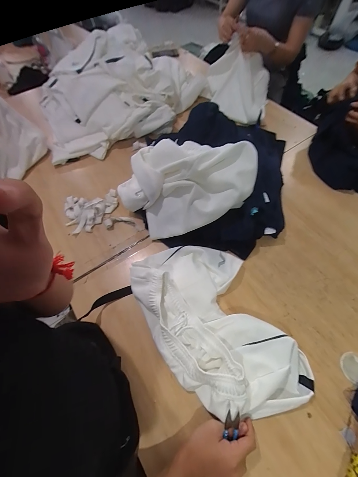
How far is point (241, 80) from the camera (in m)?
0.819
